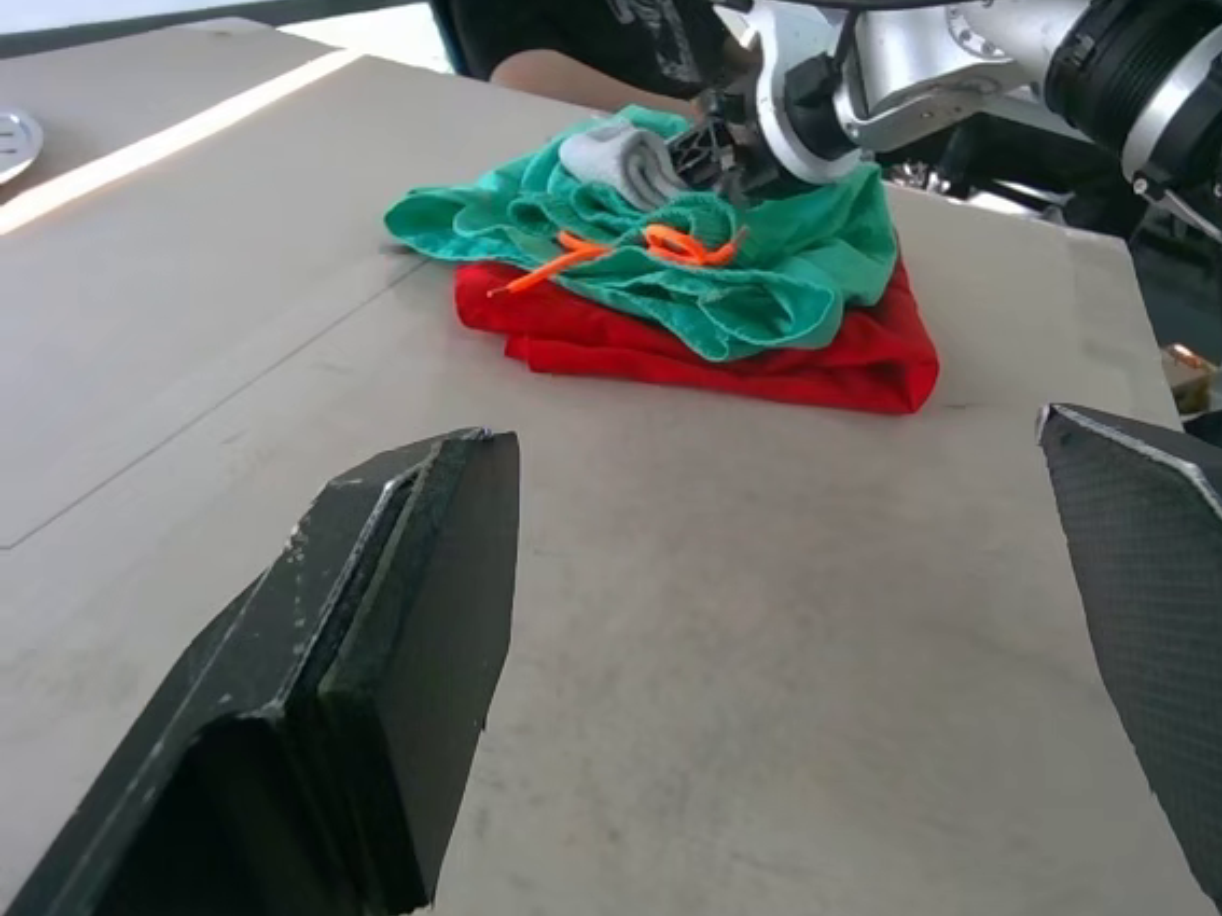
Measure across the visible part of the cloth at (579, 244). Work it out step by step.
Actual size ≈ 25.0 cm
Endpoints: (388, 227), (890, 272)
Size in the image = √((890 - 388)² + (272 - 227)²) = 504 px
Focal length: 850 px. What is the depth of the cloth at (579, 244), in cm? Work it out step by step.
Depth = focal length × actual size / size in the image = 850 × 25.0 / 504 = 42.2 cm
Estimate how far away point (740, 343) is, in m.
0.36
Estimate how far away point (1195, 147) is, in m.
0.28
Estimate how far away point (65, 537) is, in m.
0.26
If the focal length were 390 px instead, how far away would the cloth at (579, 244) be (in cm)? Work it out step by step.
Depth = focal length × actual size / size in the image = 390 × 25.0 / 504 = 19.3 cm
